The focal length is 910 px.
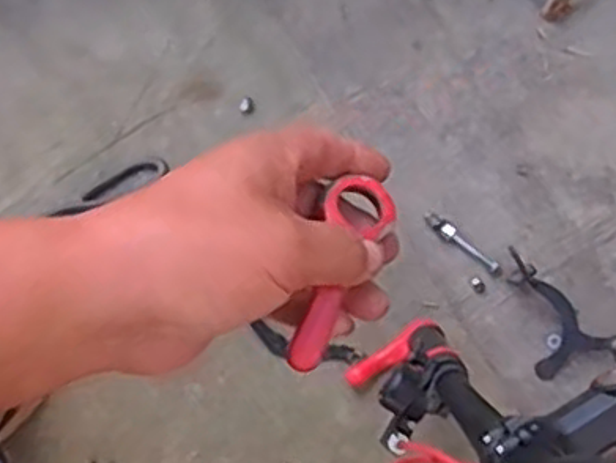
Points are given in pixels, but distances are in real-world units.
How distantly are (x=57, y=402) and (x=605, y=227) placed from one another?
19.77 inches

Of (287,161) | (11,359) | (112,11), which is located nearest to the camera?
(11,359)

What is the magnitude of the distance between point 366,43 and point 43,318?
2.058 feet

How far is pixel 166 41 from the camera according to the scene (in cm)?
89.0

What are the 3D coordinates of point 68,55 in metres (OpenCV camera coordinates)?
(-0.232, -0.171, 0.905)

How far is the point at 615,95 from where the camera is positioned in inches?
33.09

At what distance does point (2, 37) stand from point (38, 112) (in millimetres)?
99

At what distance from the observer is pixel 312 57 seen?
87.3cm

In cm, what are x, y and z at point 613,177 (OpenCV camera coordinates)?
(27.9, -5.0, 81.5)

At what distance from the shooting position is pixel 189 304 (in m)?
0.323

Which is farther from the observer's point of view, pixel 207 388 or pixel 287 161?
pixel 207 388

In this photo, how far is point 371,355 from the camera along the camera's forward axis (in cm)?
78.2

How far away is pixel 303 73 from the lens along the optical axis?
2.846 ft

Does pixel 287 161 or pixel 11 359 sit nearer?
pixel 11 359

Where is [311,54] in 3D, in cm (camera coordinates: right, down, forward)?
(0.3, -17.0, 87.3)

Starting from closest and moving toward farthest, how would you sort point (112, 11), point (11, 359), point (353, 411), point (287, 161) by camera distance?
point (11, 359) → point (287, 161) → point (353, 411) → point (112, 11)

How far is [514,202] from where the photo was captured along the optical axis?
32.15 inches

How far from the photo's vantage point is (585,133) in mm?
831

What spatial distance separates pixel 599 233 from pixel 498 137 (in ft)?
0.418

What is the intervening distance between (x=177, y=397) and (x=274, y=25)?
1.189 ft

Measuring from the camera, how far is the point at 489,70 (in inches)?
33.66

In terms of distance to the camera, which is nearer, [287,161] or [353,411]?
[287,161]

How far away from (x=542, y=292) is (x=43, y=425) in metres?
0.445
